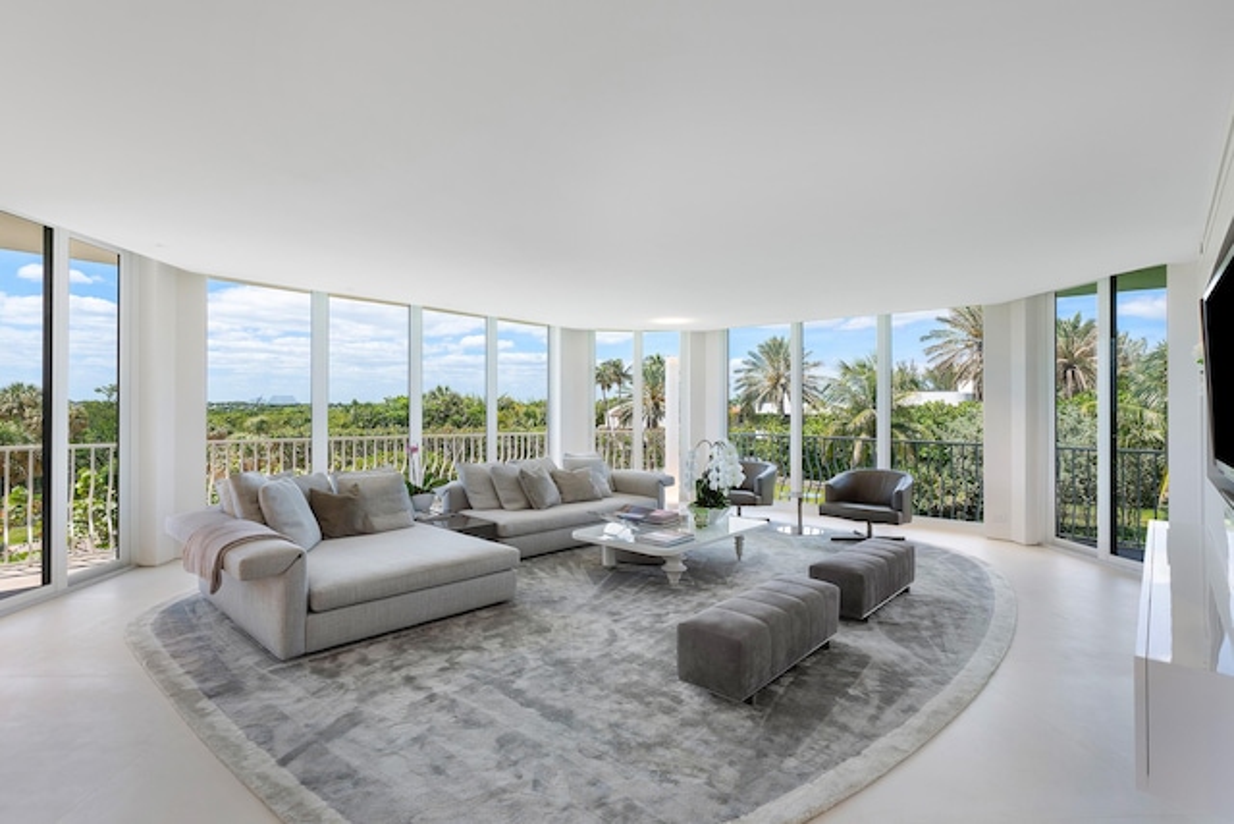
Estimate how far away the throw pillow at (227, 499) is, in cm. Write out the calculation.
Edges: (224, 477), (233, 517)
Real span ≈ 25.7 cm
Span in pixels = √((233 − 224)² + (517 − 477)²) = 41 px
Focal length ≈ 610 px
Distance from the camera = focal length × real span / span in pixels = 610 × 25.7 / 41 = 382.4 cm
